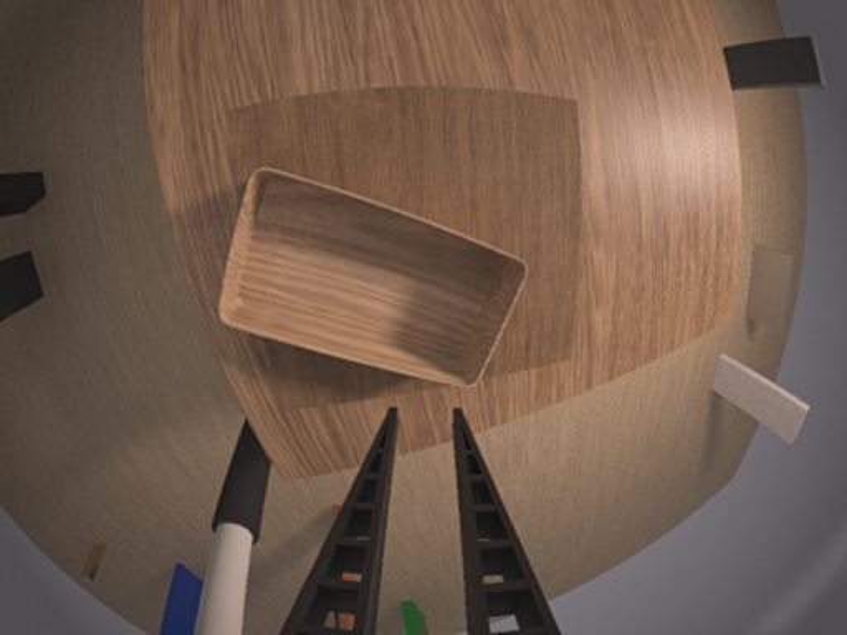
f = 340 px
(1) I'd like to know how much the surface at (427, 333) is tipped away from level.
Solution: 0 deg
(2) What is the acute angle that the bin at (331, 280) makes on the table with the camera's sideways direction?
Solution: 21 deg
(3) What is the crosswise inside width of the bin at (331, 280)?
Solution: 5.9 inches
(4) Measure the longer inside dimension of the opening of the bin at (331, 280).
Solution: 11.1 inches
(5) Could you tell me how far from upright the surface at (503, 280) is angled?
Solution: 1 deg
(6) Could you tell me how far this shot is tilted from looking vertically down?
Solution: 24 deg
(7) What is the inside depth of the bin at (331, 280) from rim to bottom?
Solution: 2.5 inches
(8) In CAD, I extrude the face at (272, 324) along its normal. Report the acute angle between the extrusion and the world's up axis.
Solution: 90 deg
